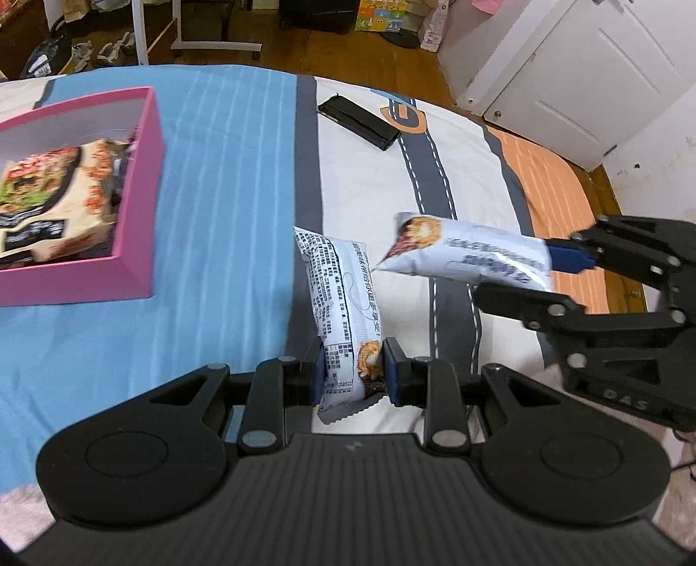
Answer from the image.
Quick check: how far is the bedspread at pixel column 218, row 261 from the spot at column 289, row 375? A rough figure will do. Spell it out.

twenty-five centimetres

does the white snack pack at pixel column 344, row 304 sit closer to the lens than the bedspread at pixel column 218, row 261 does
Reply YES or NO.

YES

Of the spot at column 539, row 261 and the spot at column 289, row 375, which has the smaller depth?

the spot at column 289, row 375

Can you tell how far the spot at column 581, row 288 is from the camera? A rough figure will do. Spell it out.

forty-five centimetres

